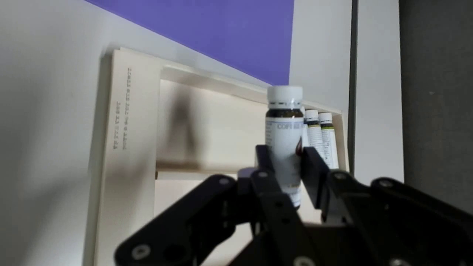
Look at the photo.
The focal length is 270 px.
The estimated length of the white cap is two centimetres.
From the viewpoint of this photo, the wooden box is twenty centimetres away.
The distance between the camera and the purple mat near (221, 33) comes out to thirty centimetres.
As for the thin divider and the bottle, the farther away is the thin divider.
